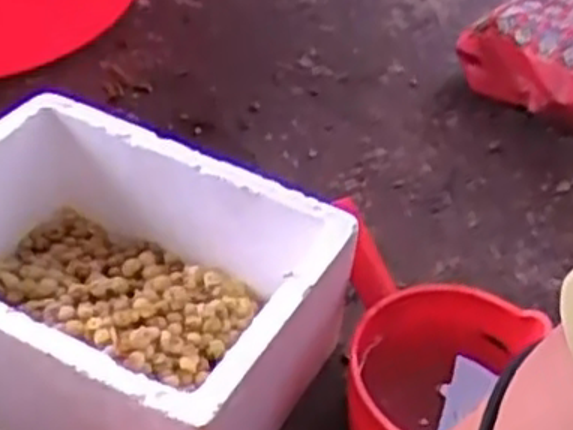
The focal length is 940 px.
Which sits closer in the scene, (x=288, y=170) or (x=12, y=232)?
(x=12, y=232)

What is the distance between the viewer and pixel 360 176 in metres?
1.160

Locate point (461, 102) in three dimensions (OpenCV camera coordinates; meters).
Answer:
(0.243, -0.156, 1.297)

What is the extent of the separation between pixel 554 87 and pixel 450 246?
26.9 centimetres

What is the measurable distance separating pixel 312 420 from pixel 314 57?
640mm

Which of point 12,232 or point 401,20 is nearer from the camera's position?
point 12,232

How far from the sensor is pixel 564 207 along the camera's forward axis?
114.0cm

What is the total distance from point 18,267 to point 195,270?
0.175m

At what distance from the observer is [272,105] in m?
1.255

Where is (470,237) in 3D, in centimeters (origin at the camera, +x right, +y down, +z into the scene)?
(21.2, 2.6, 107.4)

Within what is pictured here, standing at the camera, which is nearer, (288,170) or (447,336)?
(447,336)

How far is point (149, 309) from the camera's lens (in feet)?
2.845

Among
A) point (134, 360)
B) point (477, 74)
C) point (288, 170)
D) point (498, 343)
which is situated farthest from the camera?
point (477, 74)

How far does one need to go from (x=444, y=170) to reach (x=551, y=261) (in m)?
0.190

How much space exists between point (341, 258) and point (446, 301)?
137 mm

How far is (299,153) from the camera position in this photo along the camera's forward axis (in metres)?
1.189

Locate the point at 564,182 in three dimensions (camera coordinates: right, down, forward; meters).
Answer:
(0.351, -0.042, 1.174)

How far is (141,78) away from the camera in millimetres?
1291

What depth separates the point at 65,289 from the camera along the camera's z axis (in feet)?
2.907

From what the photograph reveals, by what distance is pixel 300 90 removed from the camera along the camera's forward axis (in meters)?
1.290

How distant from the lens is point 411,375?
875 mm

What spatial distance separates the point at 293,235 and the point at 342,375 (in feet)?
0.545

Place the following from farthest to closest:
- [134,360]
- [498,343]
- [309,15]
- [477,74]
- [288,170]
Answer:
[309,15] → [477,74] → [288,170] → [498,343] → [134,360]
